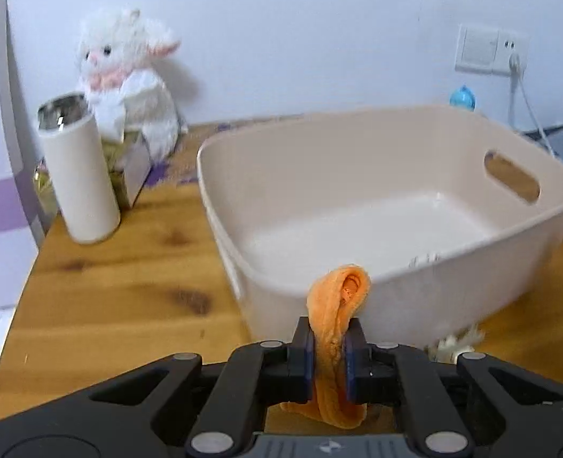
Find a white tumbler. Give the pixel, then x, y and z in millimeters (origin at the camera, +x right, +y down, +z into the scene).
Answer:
(79, 171), at (-203, -56, 359)

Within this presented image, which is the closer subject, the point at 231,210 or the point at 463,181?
the point at 231,210

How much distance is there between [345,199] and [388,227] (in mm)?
54

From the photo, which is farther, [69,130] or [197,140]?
[197,140]

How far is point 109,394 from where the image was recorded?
3.13 inches

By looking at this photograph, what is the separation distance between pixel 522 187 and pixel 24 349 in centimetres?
55.0

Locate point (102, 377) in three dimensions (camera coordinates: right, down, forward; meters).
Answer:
(-0.143, 0.115, 0.274)

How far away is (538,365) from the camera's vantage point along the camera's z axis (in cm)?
25.7

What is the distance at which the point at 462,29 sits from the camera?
60.0 centimetres

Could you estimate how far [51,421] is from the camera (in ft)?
0.198

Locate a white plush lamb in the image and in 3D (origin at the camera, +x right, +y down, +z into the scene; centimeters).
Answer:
(127, 75), at (-21.2, -20.4, 47.9)

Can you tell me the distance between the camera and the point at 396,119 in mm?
384

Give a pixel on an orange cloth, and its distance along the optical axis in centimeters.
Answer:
(338, 304), 13.5 centimeters

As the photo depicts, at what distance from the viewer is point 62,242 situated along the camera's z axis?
0.409 meters

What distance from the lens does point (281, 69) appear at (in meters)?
0.619

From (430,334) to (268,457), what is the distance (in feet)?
0.760

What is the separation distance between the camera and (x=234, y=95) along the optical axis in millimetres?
634

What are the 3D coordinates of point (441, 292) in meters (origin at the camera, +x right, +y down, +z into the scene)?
(0.096, 0.038, 0.224)

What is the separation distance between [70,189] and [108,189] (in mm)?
47

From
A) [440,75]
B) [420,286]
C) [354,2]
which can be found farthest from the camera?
[440,75]

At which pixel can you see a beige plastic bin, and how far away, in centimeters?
(383, 181), 41.9 centimeters
